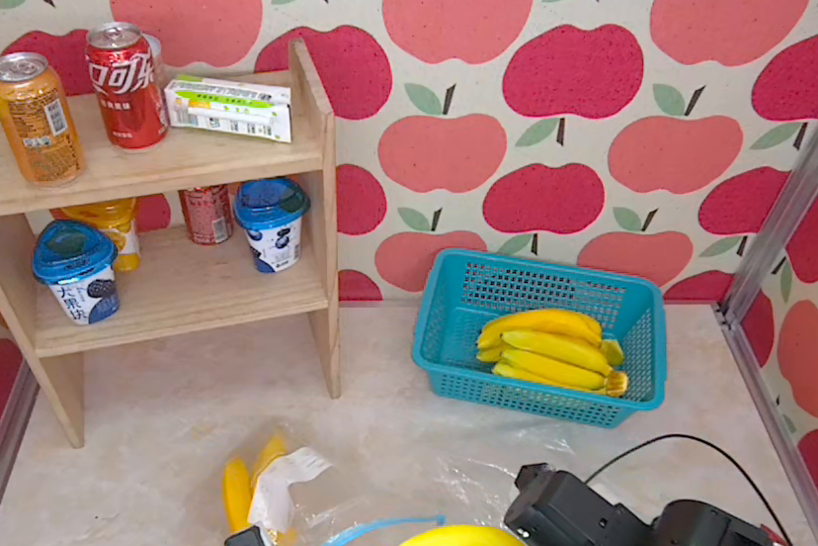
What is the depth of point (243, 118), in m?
0.782
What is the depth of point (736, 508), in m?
0.992
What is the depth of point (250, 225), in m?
0.903
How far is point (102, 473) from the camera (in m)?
1.029
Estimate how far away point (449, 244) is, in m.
1.179
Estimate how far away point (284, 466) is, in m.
0.859
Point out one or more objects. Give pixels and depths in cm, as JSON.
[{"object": "teal plastic basket", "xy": [540, 339], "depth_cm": 104.5}, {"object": "banana bunch in basket", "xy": [568, 349], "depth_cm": 104.3}, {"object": "green white box", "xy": [204, 106], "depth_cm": 78.3}, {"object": "red cola can", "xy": [131, 102], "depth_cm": 74.7}, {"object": "yellow yogurt cup", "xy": [116, 218], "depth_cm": 90.6}, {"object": "orange soda can", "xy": [31, 95], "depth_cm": 66.8}]
